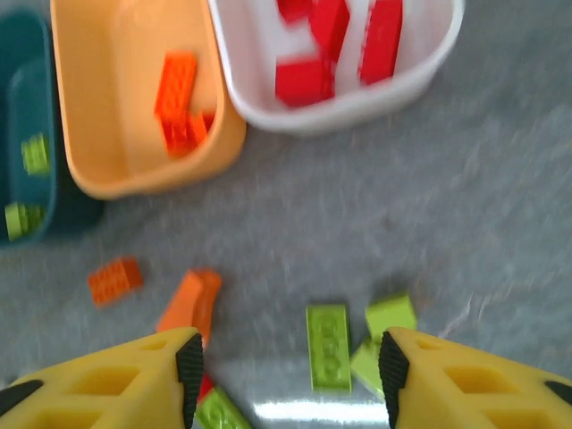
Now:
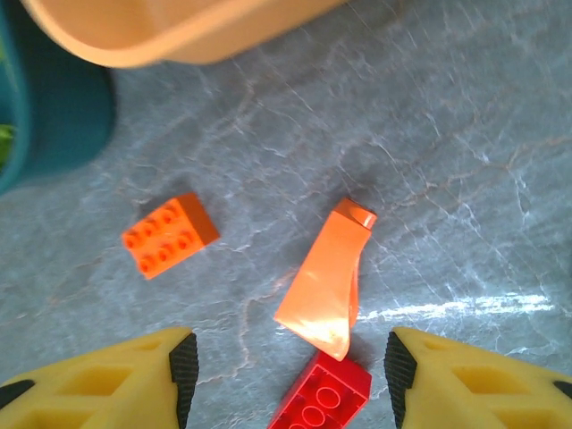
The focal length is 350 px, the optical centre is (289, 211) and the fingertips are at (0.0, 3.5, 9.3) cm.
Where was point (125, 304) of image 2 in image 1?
[80, 325]
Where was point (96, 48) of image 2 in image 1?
[91, 181]
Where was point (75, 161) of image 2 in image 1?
[74, 232]
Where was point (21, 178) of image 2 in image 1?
[44, 237]
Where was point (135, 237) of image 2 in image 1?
[94, 281]
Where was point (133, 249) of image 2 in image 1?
[92, 289]
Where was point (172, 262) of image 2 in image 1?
[112, 298]
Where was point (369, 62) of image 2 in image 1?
[226, 202]
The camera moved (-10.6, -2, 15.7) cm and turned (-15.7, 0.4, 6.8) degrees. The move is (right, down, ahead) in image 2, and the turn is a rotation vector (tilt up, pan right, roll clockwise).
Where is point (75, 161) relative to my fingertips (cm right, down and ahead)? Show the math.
In image 1: (74, 232)
Lens distortion: small
With the camera's turn undone = (74, 232) rotated by (15.7, -0.4, -6.8) degrees = (66, 161)
Shift in x = 66 - 75 = -9 px, too small to triangulate
Depth by eye ≈ 20.1 cm
Right of the camera = (x - centre x) * depth / focal length = (75 - 289) * 20.1 / 350 = -12.3 cm
Down from the camera = (y - centre y) * depth / focal length = (161 - 211) * 20.1 / 350 = -2.9 cm
From the fingertips = (right, down, depth) - fingertips = (-12.3, -2.9, 20.1) - (0.0, 3.5, 9.3) = (-12.3, -6.4, 10.8) cm
Between the fingers? no
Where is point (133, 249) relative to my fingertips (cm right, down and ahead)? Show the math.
In image 1: (92, 289)
Lens distortion: small
With the camera's turn undone = (92, 289) rotated by (15.7, -0.4, -6.8) degrees = (100, 214)
Shift in y = 214 - 249 = -35 px
Pixels from centre = 214 - 211 = 3 px
Depth = (focal length * move down - pixels from centre * move ahead) / shift = (350 * (-2) - 3 * 15.7) / (-35) = (-700 - 47.1) / (-35) = -747.1 / (-35) = 21.3 cm
Right of the camera = (x - centre x) * depth / focal length = (133 - 289) * 21.3 / 350 = -9.5 cm
Down from the camera = (y - centre y) * depth / focal length = (249 - 211) * 21.3 / 350 = 2.3 cm
From the fingertips = (right, down, depth) - fingertips = (-9.5, 2.3, 21.3) - (0.0, 3.5, 9.3) = (-9.5, -1.2, 12.0) cm
Between the fingers? no
